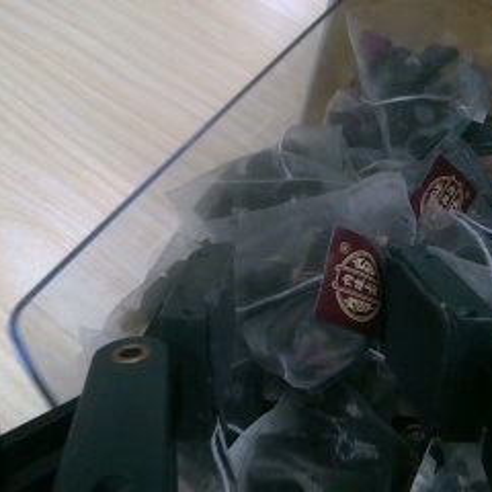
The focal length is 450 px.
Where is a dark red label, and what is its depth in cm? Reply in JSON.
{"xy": [349, 302], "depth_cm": 8.6}
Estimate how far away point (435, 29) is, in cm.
13.6
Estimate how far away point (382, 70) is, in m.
0.139
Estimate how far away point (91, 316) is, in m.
0.153
